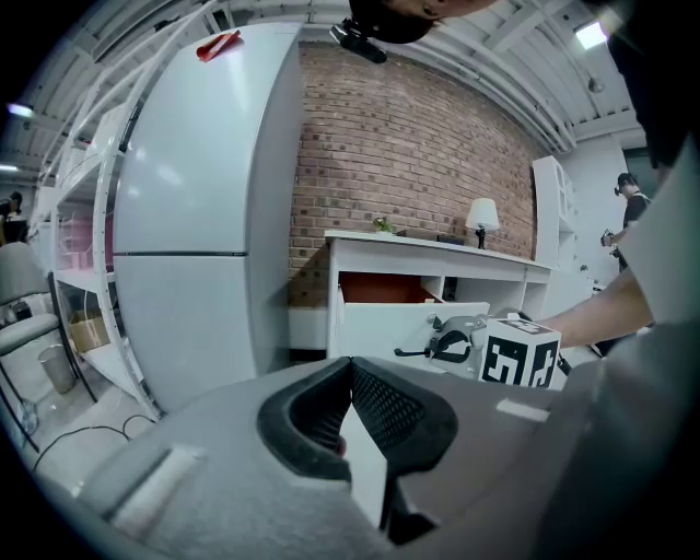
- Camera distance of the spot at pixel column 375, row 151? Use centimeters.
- The camera is 86.7 cm from the spot at pixel column 375, row 151.
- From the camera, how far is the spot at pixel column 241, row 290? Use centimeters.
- The depth is 32.4 cm.
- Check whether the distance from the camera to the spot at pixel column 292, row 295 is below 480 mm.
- No
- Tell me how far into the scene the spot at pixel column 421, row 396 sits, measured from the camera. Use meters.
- Close to 0.059 m.
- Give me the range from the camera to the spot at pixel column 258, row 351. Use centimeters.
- It's roughly 42.0 cm from the lens.
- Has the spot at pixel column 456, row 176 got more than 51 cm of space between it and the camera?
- Yes
